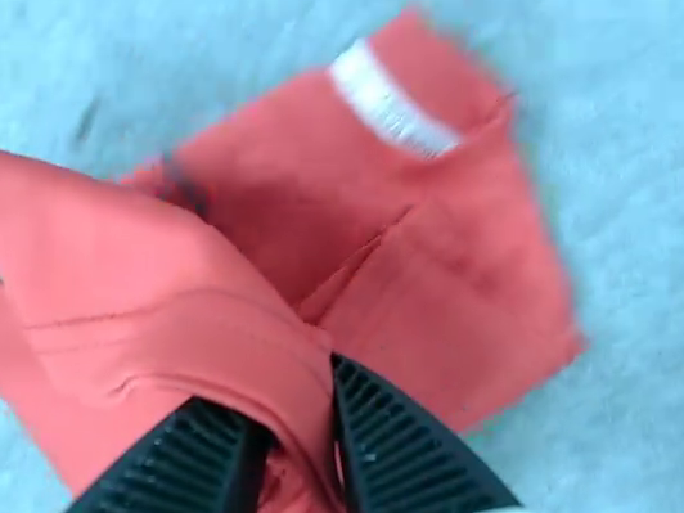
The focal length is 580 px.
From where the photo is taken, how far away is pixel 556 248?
219mm

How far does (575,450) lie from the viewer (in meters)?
0.22

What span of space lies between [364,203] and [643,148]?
0.358ft

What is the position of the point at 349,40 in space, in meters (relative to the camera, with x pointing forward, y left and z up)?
(0.219, -0.003, 0.080)

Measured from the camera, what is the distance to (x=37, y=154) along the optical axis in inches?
8.49

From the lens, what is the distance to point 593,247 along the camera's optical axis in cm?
22.0

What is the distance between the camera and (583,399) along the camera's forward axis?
21.8cm

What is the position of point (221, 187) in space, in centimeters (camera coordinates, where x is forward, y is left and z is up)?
(19.5, 4.0, 2.3)

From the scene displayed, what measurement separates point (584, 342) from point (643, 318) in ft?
0.08

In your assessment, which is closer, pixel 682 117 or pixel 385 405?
pixel 385 405

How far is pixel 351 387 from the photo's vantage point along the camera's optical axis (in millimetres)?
115

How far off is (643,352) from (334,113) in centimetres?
14.3

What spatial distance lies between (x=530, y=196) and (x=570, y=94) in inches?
1.83

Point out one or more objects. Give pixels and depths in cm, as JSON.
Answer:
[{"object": "small white label", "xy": [385, 99], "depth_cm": 20.7}]

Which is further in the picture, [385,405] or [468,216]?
[468,216]

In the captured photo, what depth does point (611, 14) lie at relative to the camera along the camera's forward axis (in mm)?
223

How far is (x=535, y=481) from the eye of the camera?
0.710 ft
